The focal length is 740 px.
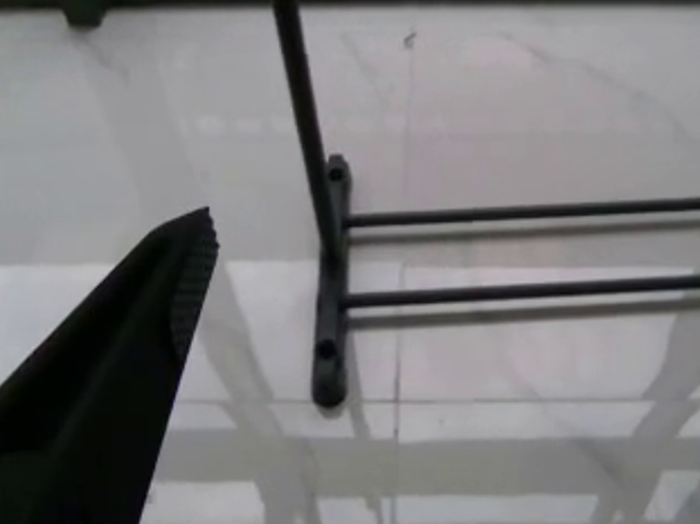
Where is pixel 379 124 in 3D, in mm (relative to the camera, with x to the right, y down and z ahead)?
(48, -226, 1193)

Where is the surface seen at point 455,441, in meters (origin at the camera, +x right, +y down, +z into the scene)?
(0.119, 0.201, 0.819)

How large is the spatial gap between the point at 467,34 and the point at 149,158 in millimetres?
610

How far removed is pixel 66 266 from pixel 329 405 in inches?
17.20

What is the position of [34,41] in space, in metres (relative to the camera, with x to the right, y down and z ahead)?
(-0.583, -0.413, 1.416)

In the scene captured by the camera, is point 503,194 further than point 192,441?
Yes

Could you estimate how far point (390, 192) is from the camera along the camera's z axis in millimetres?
1090

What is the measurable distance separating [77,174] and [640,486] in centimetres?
91.0

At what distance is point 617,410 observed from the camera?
0.824m

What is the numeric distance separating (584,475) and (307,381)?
1.098 feet

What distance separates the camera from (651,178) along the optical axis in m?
1.063

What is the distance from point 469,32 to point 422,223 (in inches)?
20.18

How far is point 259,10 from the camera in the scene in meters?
1.431

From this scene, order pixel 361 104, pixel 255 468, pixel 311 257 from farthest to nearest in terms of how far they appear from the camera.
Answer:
pixel 361 104, pixel 311 257, pixel 255 468

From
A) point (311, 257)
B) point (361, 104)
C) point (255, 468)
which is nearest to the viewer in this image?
point (255, 468)

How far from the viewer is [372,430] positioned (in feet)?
2.747

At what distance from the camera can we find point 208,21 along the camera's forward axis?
1423 mm

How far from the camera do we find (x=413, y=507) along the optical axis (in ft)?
2.539

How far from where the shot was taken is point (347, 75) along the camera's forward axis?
128.6 cm

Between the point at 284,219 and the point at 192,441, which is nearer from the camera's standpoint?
the point at 192,441

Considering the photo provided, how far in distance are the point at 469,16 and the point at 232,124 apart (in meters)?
0.510

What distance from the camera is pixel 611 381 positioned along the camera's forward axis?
2.783 ft
